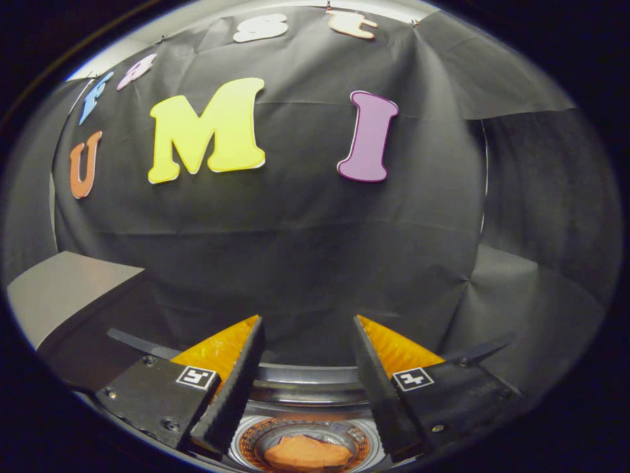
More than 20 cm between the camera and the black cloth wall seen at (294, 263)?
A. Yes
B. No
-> A.
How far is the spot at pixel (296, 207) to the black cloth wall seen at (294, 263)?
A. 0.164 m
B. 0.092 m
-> A.
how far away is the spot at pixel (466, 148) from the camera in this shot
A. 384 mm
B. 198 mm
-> A.
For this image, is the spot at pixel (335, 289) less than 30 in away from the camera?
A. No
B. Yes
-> B.
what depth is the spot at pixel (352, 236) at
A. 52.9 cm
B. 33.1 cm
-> A.
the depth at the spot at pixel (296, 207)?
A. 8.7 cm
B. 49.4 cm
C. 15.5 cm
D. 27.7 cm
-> B.
